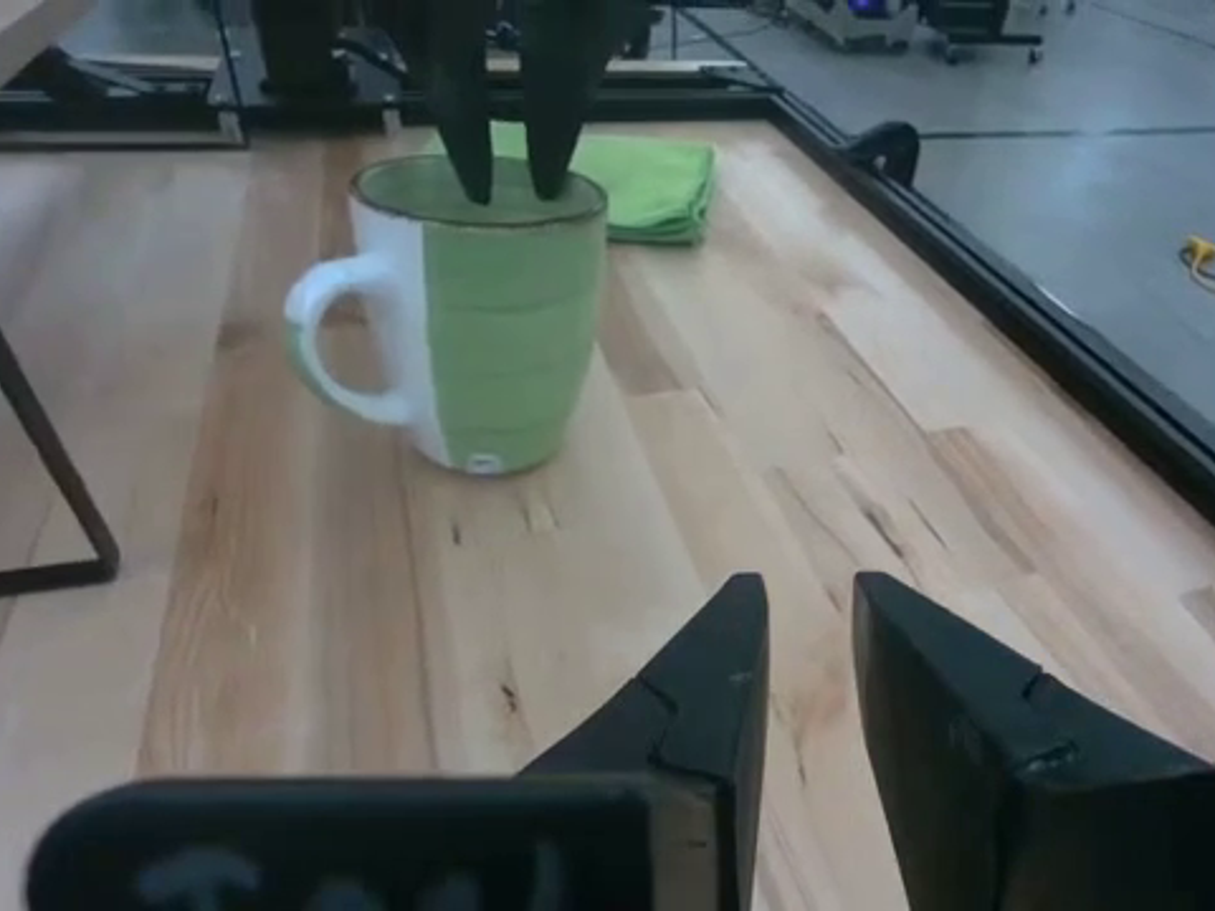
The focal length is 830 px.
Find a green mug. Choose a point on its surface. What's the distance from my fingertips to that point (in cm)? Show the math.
Where the fingertips would meet: at (808, 599), depth ≈ 10.9 cm
Green mug: at (477, 277), depth ≈ 26.2 cm
Ahead = object depth − fingertip depth = 26.2 − 10.9 = 15.3 cm
Right of the fingertips ≈ -9.1 cm
Down from the fingertips ≈ -7.7 cm
Straight-line distance = √(ahead² + right² + down²) = √(15.3² + (-9.1)² + (-7.7)²) = 19.4 cm
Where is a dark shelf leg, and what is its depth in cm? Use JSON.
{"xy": [3, 583], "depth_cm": 26.8}
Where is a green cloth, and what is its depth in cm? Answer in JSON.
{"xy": [656, 173], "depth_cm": 56.2}
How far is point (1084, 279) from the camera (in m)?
2.550
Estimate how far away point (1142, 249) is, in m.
2.765
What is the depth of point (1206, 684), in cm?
28.9
